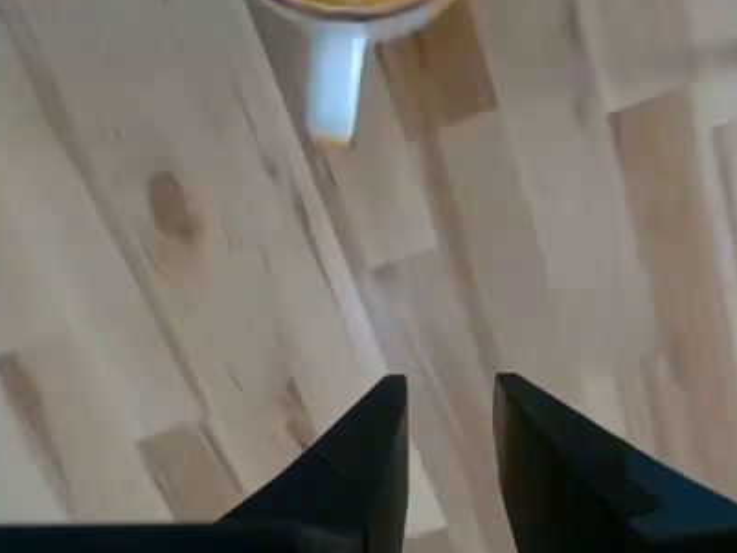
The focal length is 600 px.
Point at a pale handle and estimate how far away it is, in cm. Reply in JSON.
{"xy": [339, 45], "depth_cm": 17.1}
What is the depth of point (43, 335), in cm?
28.0
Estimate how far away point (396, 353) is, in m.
0.291
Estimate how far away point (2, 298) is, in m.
0.274
